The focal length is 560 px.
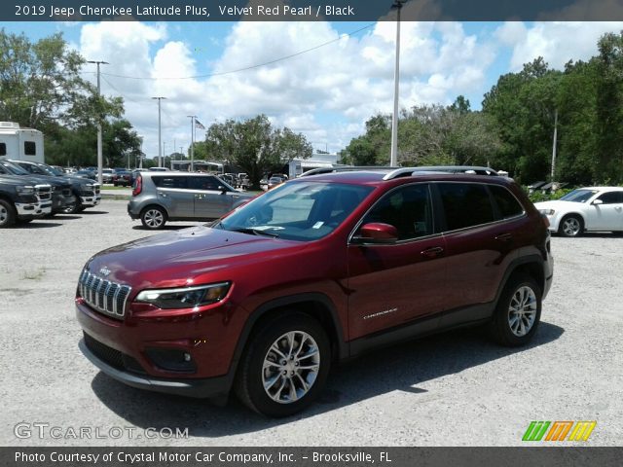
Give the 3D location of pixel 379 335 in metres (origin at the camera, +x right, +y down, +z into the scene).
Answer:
(0.54, 0.81, 4.46)

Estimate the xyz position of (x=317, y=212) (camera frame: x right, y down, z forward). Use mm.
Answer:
(54, -180, 4789)

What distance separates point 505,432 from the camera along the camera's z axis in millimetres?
3838

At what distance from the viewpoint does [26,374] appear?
4652 millimetres

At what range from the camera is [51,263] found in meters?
9.84

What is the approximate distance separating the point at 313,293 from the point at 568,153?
197 feet

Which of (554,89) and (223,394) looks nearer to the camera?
(223,394)

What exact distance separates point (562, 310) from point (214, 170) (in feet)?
224

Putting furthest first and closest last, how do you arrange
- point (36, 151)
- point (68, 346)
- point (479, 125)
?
point (479, 125) → point (36, 151) → point (68, 346)

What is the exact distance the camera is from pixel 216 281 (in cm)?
363

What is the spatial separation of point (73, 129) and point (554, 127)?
173 ft

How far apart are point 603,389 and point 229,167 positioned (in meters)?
65.0

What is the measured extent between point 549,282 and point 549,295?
2315mm

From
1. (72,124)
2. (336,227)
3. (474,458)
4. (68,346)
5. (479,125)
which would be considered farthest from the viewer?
(479,125)

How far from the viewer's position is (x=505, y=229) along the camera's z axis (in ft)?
18.2

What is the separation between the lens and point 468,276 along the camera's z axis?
5.12 metres

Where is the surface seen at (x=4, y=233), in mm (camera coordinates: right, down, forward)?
(-7691, -12, 13953)

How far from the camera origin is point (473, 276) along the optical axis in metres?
5.16

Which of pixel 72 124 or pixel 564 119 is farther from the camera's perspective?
pixel 564 119

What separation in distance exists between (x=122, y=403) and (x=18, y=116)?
32632 mm

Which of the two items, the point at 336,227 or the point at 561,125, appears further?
the point at 561,125

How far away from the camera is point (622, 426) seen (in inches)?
156

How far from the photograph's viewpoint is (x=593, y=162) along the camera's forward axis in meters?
44.3
